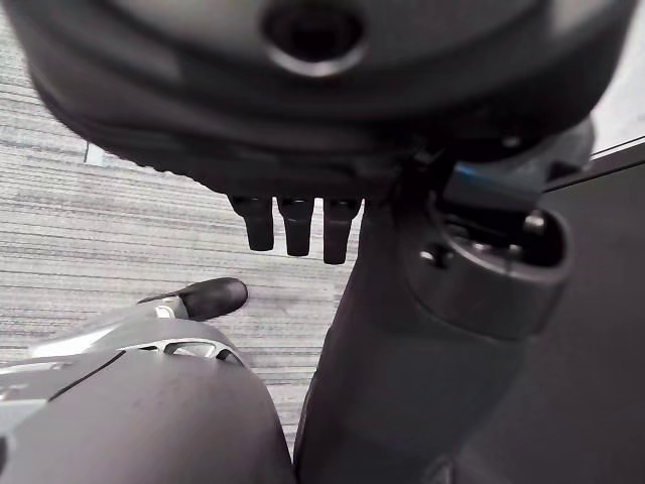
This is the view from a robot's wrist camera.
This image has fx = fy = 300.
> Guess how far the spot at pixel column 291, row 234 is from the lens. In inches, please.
6.8 inches
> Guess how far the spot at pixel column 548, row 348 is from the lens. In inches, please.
11.6 inches
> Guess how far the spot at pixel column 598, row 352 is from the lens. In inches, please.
10.0 inches
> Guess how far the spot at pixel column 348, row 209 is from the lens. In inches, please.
4.5 inches
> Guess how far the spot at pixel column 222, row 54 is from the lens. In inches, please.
1.7 inches
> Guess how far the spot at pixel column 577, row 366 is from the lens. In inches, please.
10.6 inches
